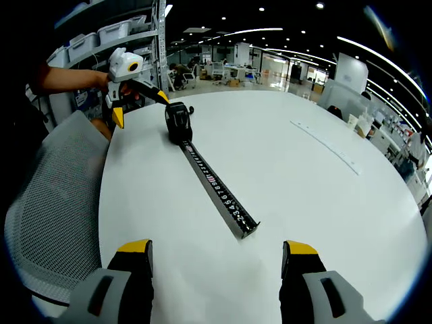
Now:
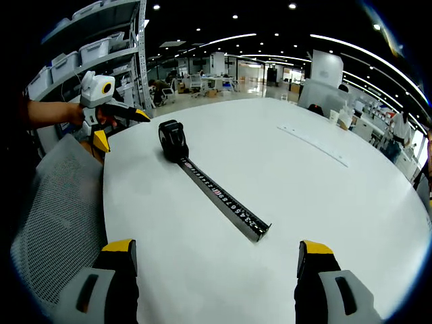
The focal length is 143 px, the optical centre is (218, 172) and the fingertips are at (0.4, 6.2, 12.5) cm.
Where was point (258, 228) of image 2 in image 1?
[245, 224]
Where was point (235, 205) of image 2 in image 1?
[227, 195]
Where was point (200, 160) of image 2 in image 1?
[202, 145]
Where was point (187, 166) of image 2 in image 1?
[188, 149]
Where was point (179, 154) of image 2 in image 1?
[182, 137]
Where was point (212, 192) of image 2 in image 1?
[206, 179]
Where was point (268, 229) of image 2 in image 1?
[256, 227]
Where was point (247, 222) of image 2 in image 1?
[235, 215]
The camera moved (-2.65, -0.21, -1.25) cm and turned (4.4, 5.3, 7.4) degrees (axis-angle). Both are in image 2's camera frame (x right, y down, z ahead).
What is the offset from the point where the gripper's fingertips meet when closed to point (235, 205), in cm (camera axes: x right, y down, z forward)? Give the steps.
Same point in image 1: (227, 195)
Lens distortion: small
Without the rotation = (227, 195) rotated by (-4.4, -5.3, -7.4) degrees = (217, 206)
Shift in x = 217 - 235 = -18 px
Pixels from centre = 217 - 218 = -1 px
Depth = (focal length * move right - pixels from centre * move ahead) / shift = (143 * (-2.65) - (-1) * (-1.25)) / (-18) = (-378.95 - 1.25) / (-18) = -380.2 / (-18) = 21.1 cm
Right of the camera ~ 2.7 cm
Down from the camera ~ 5.0 cm
Offset = (right, down, depth) - fingertips = (2.7, 5.0, 21.1) - (0.4, 6.2, 12.5) = (2.3, -1.2, 8.6) cm
Would the fingertips close on that exact spot? no
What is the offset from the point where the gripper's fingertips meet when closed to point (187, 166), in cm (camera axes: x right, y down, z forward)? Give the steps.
Same point in image 1: (188, 149)
Lens distortion: small
Without the rotation = (188, 149) rotated by (-4.4, -5.3, -7.4) degrees = (172, 165)
Shift in x = 172 - 187 = -15 px
Pixels from centre = 172 - 218 = -46 px
Depth = (focal length * move right - pixels from centre * move ahead) / shift = (143 * (-2.65) - (-46) * (-1.25)) / (-15) = (-378.95 - 57.5) / (-15) = -436.45 / (-15) = 29.1 cm
Right of the camera = (x - centre x) * depth / focal length = (187 - 218) * 29.1 / 143 = -6.3 cm
Down from the camera = (y - centre y) * depth / focal length = (166 - 172) * 29.1 / 143 = -1.2 cm
Offset = (right, down, depth) - fingertips = (-6.3, -1.2, 29.1) - (0.4, 6.2, 12.5) = (-6.7, -7.4, 16.6) cm
Would the fingertips close on that exact spot? no
